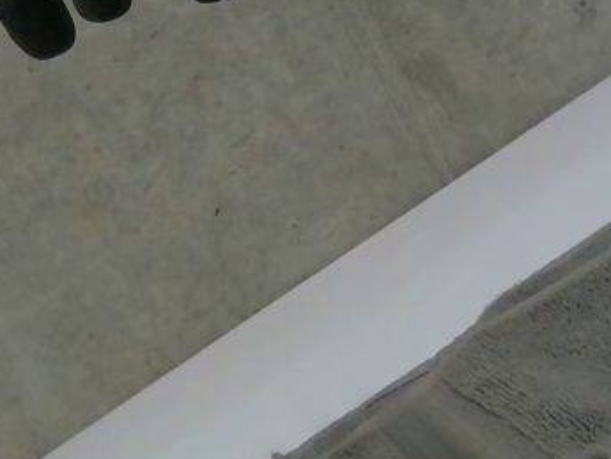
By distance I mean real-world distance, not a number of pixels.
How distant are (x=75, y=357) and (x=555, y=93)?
52.6cm

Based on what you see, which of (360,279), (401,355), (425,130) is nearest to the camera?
(401,355)

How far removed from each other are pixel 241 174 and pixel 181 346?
0.167 meters

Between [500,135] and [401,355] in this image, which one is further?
[500,135]

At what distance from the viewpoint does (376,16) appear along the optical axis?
2.126 ft

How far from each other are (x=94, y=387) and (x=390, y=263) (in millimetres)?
288

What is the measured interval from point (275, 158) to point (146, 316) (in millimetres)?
185

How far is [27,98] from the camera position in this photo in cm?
59.0

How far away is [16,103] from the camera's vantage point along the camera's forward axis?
1.932 feet

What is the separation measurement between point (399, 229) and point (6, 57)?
371 mm

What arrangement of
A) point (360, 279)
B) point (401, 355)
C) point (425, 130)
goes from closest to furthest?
1. point (401, 355)
2. point (360, 279)
3. point (425, 130)

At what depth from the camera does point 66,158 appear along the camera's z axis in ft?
1.975

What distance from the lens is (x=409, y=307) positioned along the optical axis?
479 millimetres

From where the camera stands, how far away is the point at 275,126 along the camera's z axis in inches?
25.13

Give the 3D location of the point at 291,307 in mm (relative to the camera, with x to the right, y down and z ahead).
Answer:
(-12, 68, 611)

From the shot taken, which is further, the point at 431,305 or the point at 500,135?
the point at 500,135

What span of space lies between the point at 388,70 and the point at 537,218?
0.234 metres

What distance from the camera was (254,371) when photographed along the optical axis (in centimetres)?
53.0

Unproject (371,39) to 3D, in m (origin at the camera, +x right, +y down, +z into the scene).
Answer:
(0.062, -0.178, 0.649)

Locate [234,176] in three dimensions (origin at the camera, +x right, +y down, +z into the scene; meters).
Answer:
(-0.064, -0.048, 0.635)

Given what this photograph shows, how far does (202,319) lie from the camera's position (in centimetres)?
64.2

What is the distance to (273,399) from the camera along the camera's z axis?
469mm

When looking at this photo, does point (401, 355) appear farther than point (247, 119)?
No
